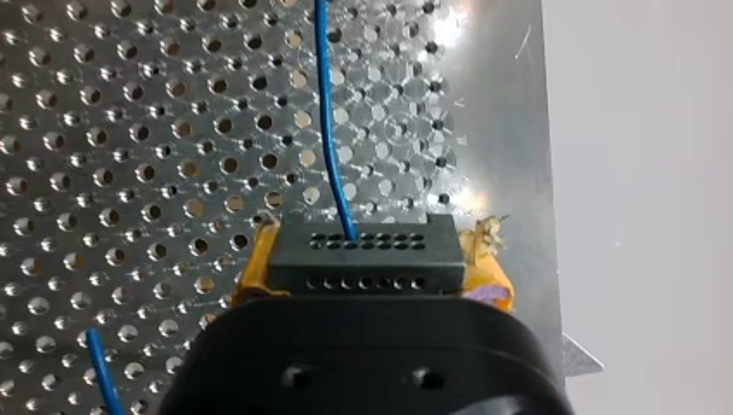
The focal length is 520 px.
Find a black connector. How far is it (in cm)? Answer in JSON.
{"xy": [362, 251], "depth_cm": 12.0}
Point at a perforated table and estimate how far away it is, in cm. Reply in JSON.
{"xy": [130, 130], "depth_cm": 26.0}
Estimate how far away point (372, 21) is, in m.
0.27
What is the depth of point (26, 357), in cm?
26.2
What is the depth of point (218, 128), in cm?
27.0
